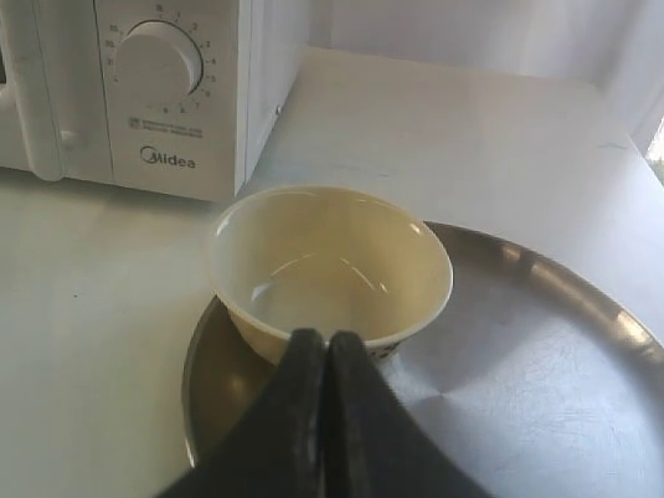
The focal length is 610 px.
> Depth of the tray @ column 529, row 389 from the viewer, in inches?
From the lens, the tray @ column 529, row 389 is about 12.5 inches away.
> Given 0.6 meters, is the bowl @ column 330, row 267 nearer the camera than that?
yes
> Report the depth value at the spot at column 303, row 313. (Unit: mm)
The spot at column 303, row 313 appears at a camera distance of 340 millimeters.
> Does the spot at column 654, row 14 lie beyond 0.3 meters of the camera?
yes
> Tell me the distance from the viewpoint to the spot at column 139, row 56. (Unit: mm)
From where the picture was taken, the spot at column 139, row 56 is about 329 millimeters away.
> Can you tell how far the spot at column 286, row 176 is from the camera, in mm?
The spot at column 286, row 176 appears at a camera distance of 470 millimeters.
